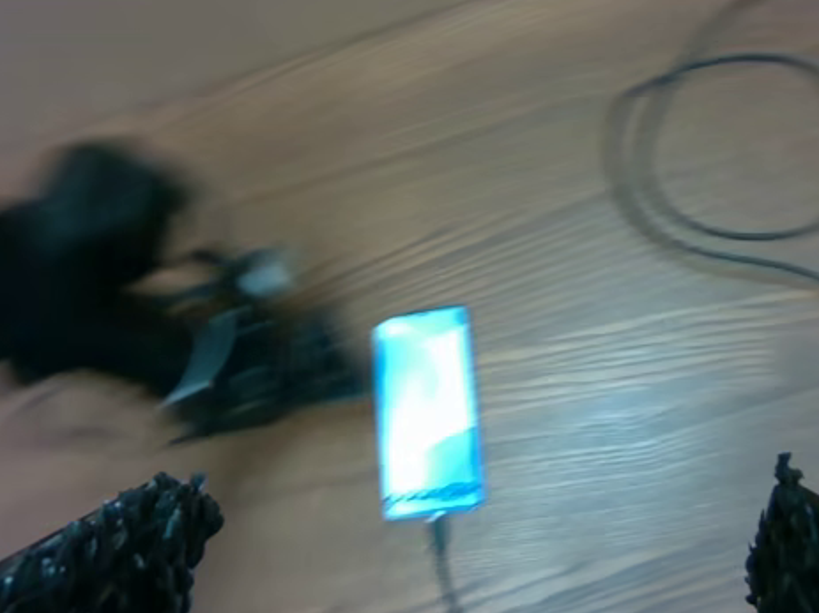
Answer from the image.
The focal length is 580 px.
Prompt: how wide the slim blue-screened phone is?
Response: 8.3 cm

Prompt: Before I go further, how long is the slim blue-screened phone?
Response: 16.2 cm

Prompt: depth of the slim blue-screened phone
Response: 44.2 cm

